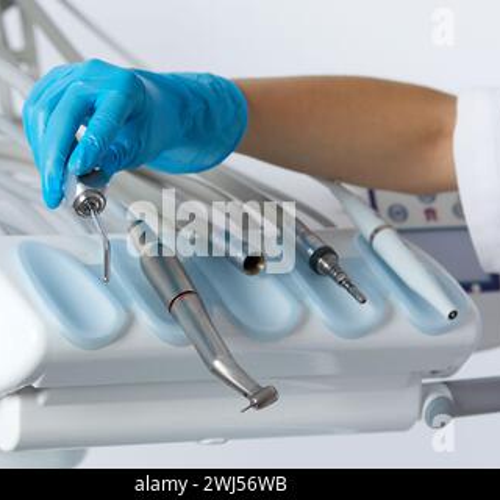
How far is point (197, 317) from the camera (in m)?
1.353
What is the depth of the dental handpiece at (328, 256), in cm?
144.9
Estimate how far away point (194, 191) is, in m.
1.439
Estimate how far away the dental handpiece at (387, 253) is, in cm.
146.5
